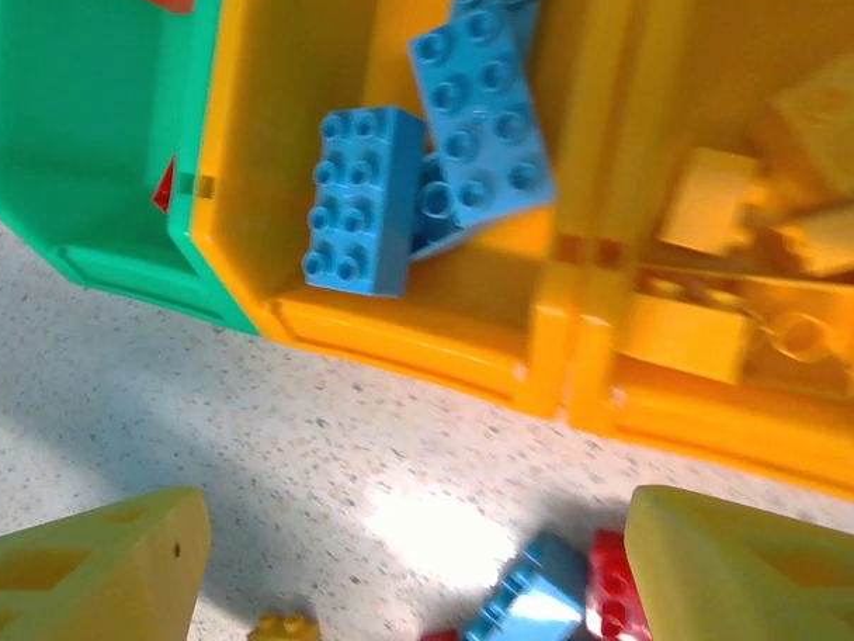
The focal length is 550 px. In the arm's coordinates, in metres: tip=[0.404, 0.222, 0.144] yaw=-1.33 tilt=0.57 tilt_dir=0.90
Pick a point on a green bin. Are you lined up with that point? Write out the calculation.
Green bin: pixel (83, 137)
Where the gripper would land: (520, 409)
Gap right in the picture ≈ -0.202 m
Gap up in the picture ≈ 0.114 m
Picture right, in the arm's axes = (cos(yaw), sin(yaw)) = (cos(-1.33), sin(-1.33)) = (0.238, -0.971)
Picture up, in the arm's axes = (-sin(yaw), cos(yaw)) = (0.971, 0.238)
Move = gap right × picture right + gap up × picture up = -0.202 × (0.238, -0.971) + 0.114 × (0.971, 0.238) = (0.063, 0.223) m
Target = tip + move = (0.404, 0.222) + (0.063, 0.223) = (0.467, 0.445) m
Distance to move = √(0.063² + 0.223²) = 0.232 m
Lined up (within 0.02 m)? 0.232 ≥ 0.02, so no
